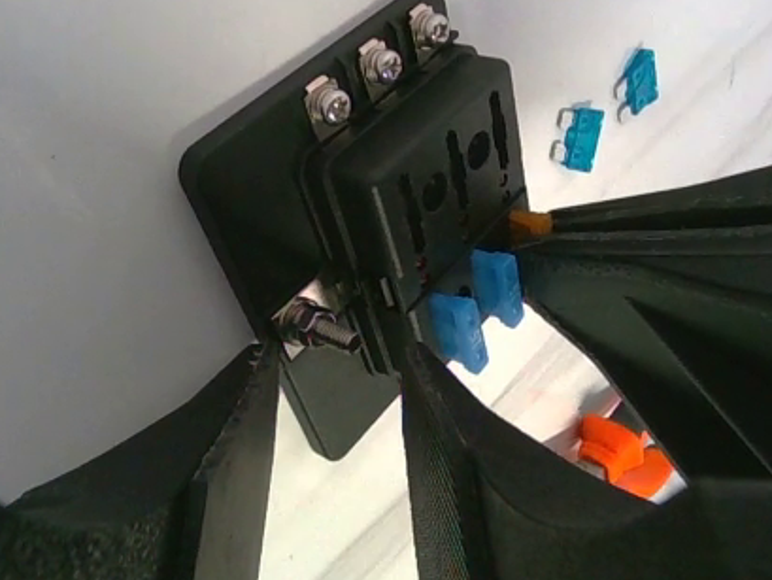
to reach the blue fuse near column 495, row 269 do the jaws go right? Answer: Yes
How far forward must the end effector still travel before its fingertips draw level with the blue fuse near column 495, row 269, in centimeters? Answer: About 1.4 cm along the axis.
